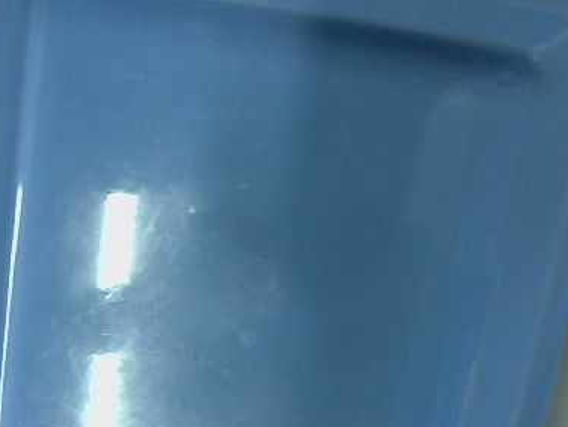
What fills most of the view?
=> A shiny blue surface with raised edges
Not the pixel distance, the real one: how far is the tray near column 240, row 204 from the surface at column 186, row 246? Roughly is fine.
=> That's roughly 29 millimeters.
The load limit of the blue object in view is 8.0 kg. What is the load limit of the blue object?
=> The blue object's load limit is 8.0 kg.
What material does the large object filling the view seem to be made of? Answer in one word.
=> Plastic
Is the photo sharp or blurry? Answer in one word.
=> Blurry
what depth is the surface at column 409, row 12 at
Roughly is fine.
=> It's roughly 281 millimeters from the lens.
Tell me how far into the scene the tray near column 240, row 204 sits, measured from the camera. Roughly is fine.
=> About 296 millimeters from the camera.
